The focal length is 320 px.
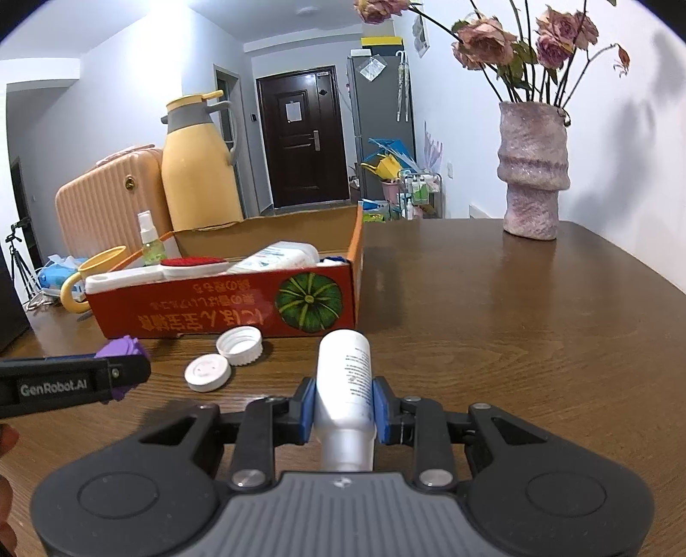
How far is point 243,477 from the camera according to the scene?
0.198 feet

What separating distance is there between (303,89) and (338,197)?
171.4 cm

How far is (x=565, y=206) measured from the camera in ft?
2.035

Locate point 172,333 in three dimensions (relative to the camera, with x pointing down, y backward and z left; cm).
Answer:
(2.7, -30.5, 18.3)

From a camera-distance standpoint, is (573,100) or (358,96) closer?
(573,100)

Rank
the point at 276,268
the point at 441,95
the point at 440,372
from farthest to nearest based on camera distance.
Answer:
1. the point at 441,95
2. the point at 276,268
3. the point at 440,372

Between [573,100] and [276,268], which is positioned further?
[573,100]

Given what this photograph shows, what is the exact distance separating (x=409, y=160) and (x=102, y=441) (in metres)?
2.334

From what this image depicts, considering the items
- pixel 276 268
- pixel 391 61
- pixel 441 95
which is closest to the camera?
pixel 276 268

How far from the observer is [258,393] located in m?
0.233

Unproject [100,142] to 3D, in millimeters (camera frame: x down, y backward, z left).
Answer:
(-1668, -2166, 2435)

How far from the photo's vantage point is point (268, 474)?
62mm

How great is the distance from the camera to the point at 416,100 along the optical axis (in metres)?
2.252

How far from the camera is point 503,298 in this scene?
317mm

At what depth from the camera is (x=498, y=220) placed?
58.7 centimetres

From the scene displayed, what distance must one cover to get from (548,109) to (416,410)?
1.703 feet

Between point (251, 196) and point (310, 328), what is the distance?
3.978 m

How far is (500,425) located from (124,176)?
656 mm

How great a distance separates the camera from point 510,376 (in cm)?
21.7

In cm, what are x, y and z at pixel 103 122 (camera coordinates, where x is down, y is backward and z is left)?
(-183.9, -206.9, 237.5)

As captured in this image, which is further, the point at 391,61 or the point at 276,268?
the point at 391,61

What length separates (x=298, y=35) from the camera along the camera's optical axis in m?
3.166

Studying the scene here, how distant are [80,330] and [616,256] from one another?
874 mm
